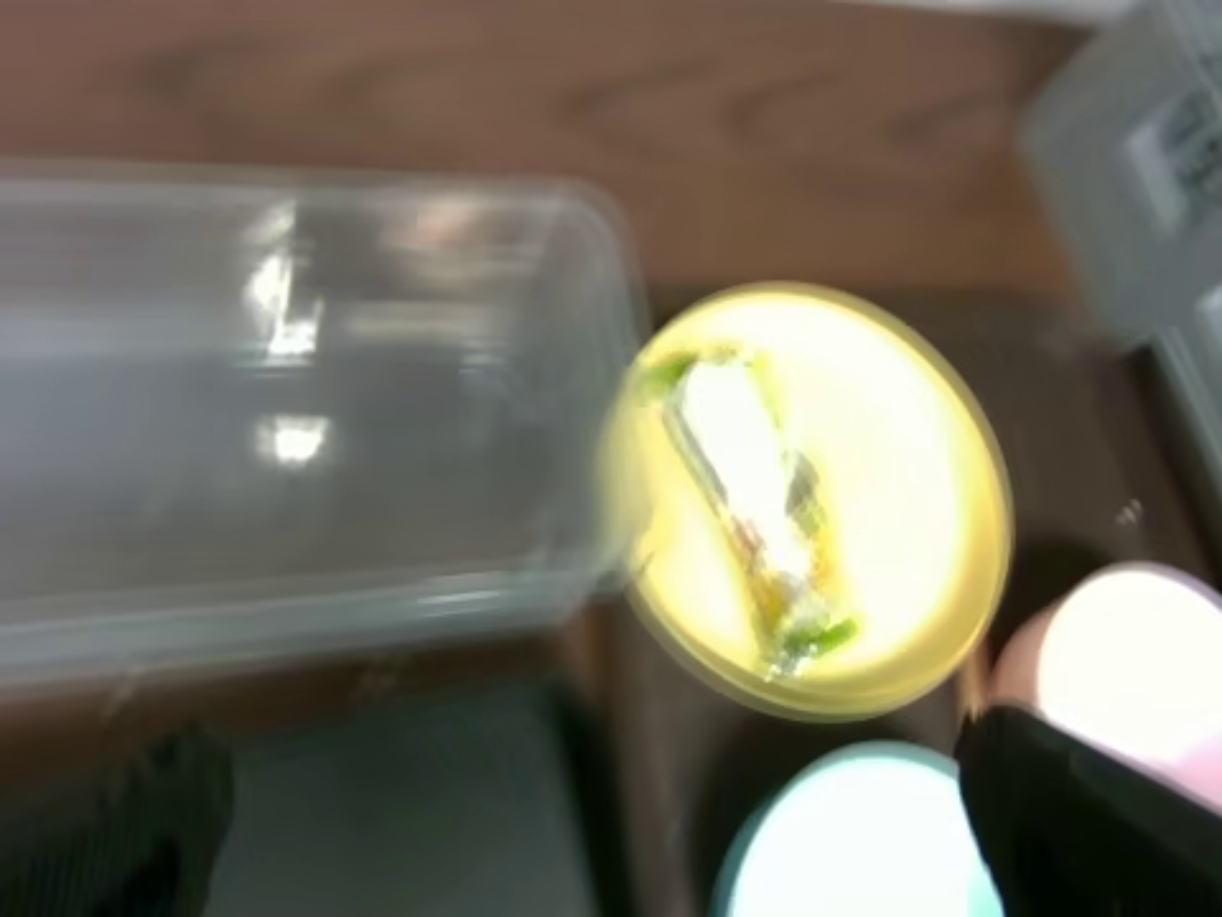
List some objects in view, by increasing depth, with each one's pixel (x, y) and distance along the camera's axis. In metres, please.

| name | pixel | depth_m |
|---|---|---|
| light blue cup | [871, 829] | 0.318 |
| yellow bowl | [910, 464] | 0.387 |

